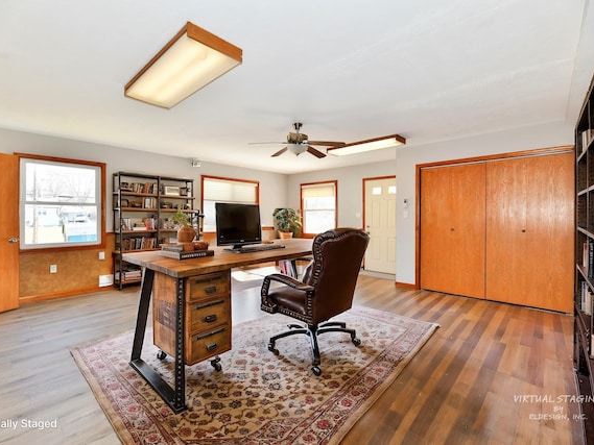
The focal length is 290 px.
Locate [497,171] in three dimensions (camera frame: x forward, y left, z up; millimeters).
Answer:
(3938, -2738, 699)

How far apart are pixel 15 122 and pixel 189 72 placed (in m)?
3.19

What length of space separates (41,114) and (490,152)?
563cm

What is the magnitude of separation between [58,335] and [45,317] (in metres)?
0.75

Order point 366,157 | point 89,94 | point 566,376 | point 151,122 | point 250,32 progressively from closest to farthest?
1. point 250,32
2. point 566,376
3. point 89,94
4. point 151,122
5. point 366,157

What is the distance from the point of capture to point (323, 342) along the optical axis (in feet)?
9.01

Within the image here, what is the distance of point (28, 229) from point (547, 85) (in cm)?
632

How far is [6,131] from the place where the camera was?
12.6 feet

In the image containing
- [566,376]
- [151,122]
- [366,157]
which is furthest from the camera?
[366,157]

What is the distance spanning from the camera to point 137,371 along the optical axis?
2.16 metres

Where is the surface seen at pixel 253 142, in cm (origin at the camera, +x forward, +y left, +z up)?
(447, 69, 125)

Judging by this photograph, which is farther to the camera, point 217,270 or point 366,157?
point 366,157

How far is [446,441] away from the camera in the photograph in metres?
1.55

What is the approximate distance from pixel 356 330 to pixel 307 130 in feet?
8.43

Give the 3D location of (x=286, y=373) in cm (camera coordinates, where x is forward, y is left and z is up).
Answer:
(219, 8, -116)

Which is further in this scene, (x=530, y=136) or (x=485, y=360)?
(x=530, y=136)

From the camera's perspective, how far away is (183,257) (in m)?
2.04

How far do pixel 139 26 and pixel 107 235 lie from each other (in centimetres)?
390

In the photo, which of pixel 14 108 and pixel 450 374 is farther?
pixel 14 108

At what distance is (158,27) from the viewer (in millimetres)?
1760

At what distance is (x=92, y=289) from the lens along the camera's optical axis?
451 centimetres

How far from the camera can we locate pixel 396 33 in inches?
71.9

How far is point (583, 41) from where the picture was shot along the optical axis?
1.84 m
